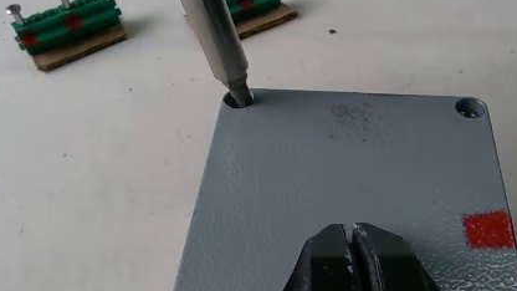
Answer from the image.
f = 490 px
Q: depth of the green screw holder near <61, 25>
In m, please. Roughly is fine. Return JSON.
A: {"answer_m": 0.22}
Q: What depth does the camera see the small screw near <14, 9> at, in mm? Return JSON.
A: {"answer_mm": 210}
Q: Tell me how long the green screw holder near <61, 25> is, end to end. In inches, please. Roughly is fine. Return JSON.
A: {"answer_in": 2}
